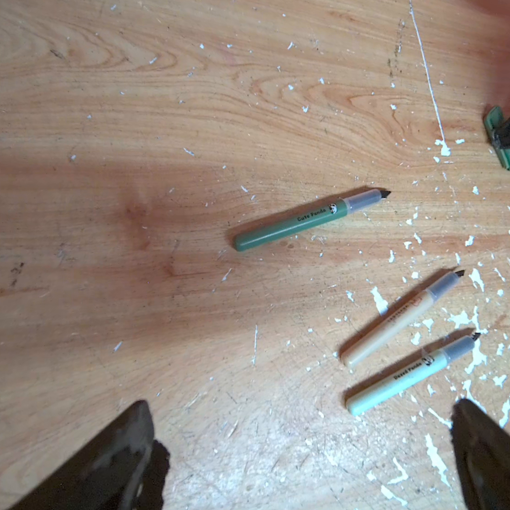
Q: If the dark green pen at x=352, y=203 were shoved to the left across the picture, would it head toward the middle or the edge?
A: the middle
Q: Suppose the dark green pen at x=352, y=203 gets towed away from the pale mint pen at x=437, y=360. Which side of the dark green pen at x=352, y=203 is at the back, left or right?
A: right
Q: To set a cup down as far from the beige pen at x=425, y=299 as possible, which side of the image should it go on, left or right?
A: left
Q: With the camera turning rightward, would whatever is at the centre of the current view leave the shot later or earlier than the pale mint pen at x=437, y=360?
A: earlier
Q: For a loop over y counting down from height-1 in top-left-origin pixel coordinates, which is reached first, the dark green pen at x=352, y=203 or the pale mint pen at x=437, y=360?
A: the pale mint pen
